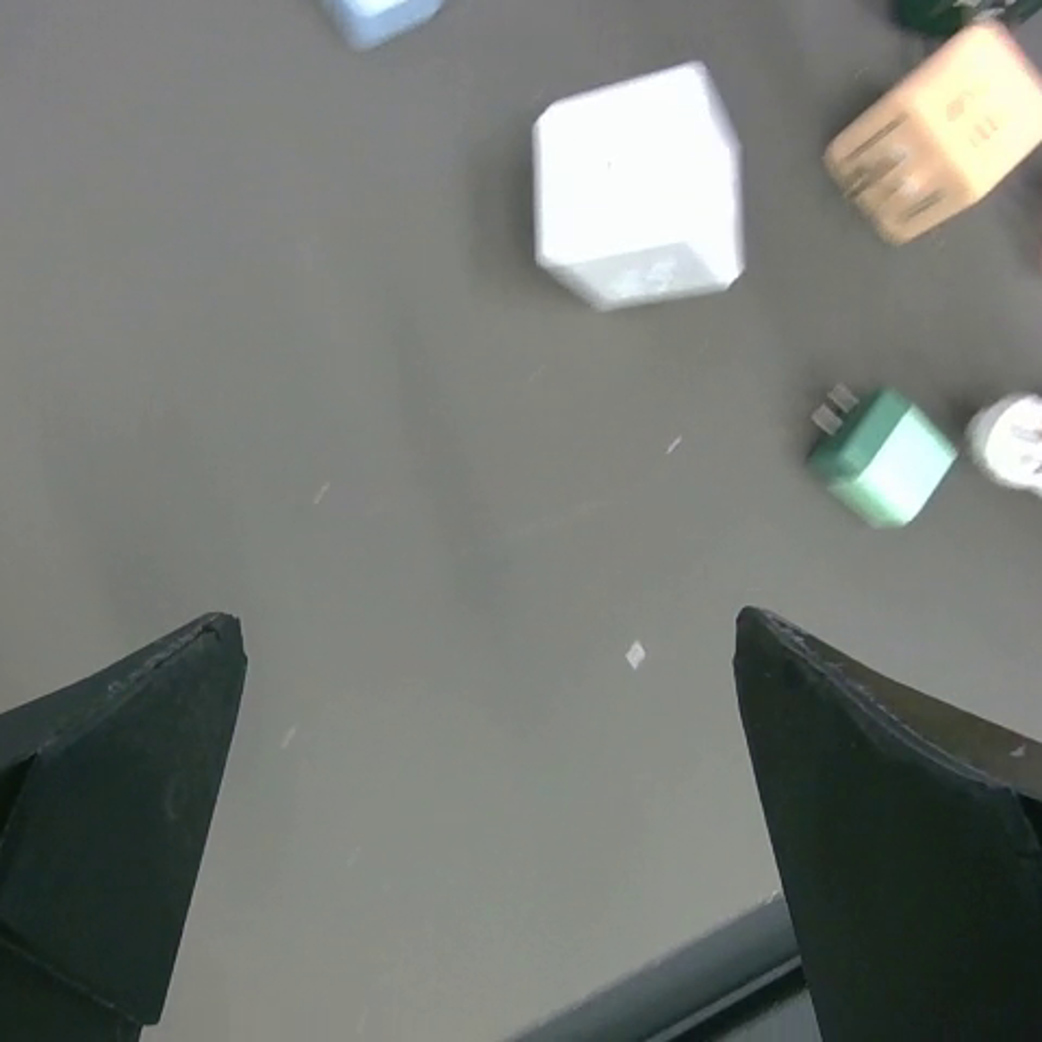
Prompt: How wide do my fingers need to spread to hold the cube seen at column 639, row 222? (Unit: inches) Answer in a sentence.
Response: My estimate is 2.9 inches.

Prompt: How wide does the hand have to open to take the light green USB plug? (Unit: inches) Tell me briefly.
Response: About 2.4 inches, judging by the image.

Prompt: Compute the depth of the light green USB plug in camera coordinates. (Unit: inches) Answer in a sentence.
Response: It's about 13.9 inches away.

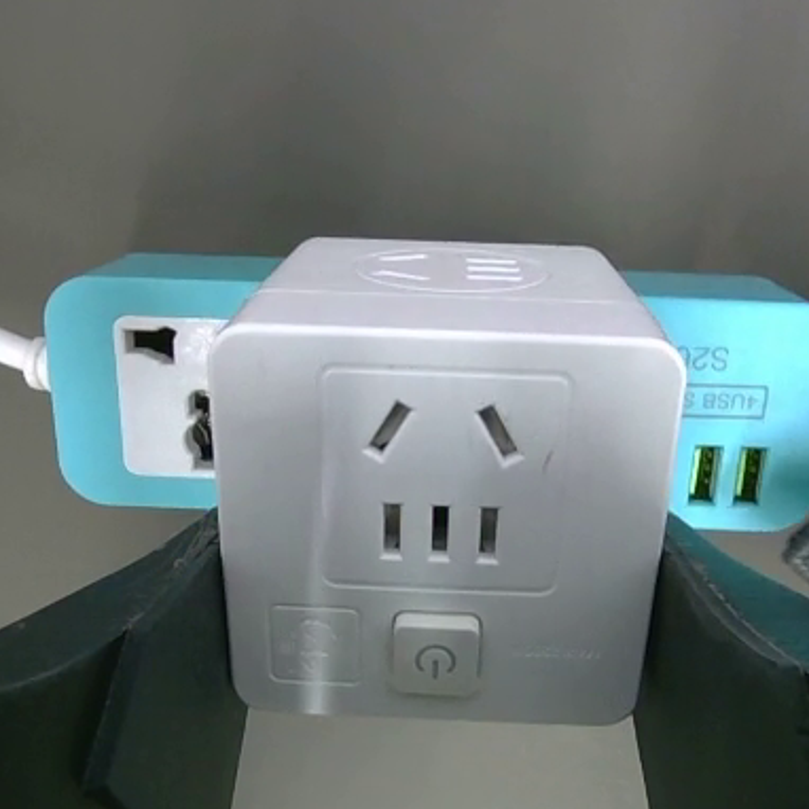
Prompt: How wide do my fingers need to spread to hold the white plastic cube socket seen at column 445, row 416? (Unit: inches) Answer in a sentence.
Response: My estimate is 2.3 inches.

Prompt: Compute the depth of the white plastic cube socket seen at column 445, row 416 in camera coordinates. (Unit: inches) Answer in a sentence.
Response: It's about 4.2 inches away.

